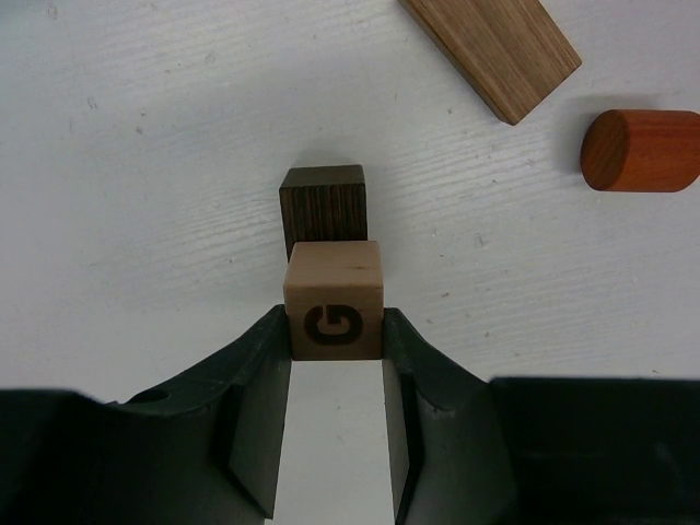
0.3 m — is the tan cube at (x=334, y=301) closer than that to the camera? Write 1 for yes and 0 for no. 1
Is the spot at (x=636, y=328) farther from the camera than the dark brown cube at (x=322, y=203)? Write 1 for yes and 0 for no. 1
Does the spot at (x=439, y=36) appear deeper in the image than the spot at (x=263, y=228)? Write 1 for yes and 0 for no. 0
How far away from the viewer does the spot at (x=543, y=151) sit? Maybe 0.170 m.
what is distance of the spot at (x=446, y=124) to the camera It's about 0.165 m away.
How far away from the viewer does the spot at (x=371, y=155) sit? Close to 0.169 m.
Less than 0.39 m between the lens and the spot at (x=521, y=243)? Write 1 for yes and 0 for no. 1
